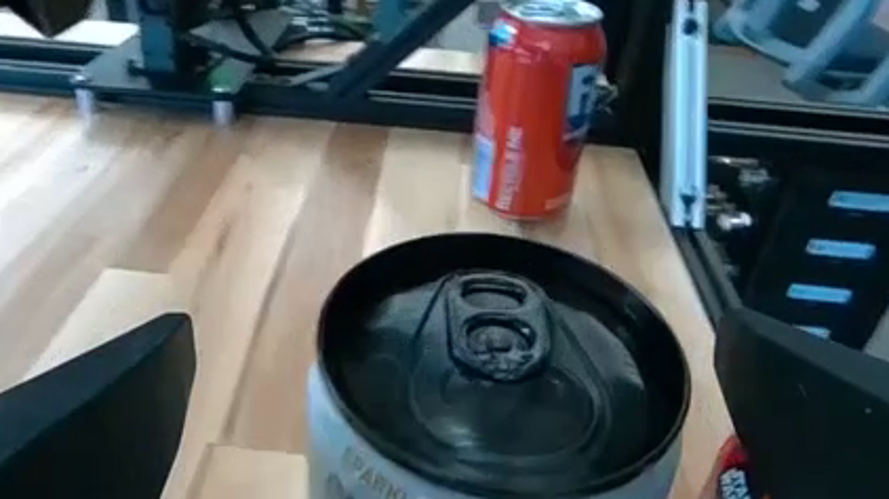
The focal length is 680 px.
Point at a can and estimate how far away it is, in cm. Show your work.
Pixel: (498, 377)
Edges: (308, 417), (683, 417)
Size in the image = 683 − 308 = 375 px
Real size ≈ 5.4 cm
Depth = focal length × real size ÷ size in the image = 680 × 5.4 ÷ 375 = 9.8 cm
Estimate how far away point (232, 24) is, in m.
0.570
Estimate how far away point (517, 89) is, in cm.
37.7
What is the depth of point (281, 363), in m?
0.315
